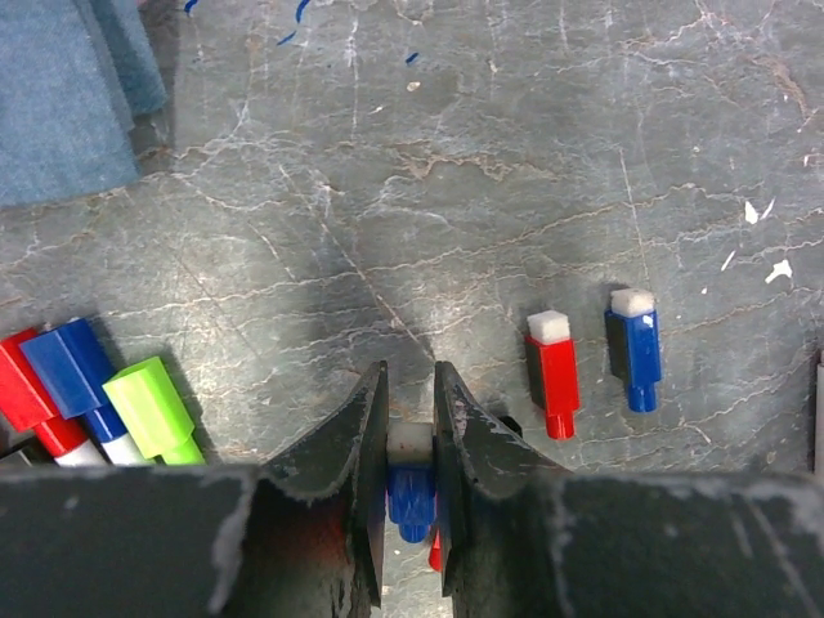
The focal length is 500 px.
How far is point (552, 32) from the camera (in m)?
0.147
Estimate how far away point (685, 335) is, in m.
0.175
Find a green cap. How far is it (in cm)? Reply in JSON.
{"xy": [142, 392], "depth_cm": 13.2}
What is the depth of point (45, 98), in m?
0.103
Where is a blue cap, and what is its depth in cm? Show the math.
Location: (67, 357)
Edges: (52, 331), (113, 439)
Apparent size = sqrt((113 - 52)^2 + (439 - 331)^2) = 124 px
Physical size: about 3.3 cm
Distance from the camera = focal length * physical size / apparent size = 500 * 3.3 / 124 = 13.3 cm
